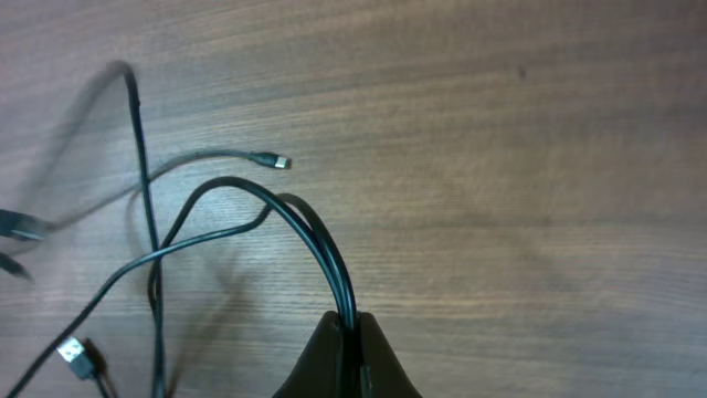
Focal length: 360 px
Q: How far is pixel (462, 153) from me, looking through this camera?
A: About 8.8 in.
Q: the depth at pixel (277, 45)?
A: About 11.0 in.
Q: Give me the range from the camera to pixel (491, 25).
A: About 9.4 in.
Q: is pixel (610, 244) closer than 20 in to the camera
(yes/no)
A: Yes.
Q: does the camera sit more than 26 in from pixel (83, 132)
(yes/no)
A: No.
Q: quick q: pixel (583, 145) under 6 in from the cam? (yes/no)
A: No.
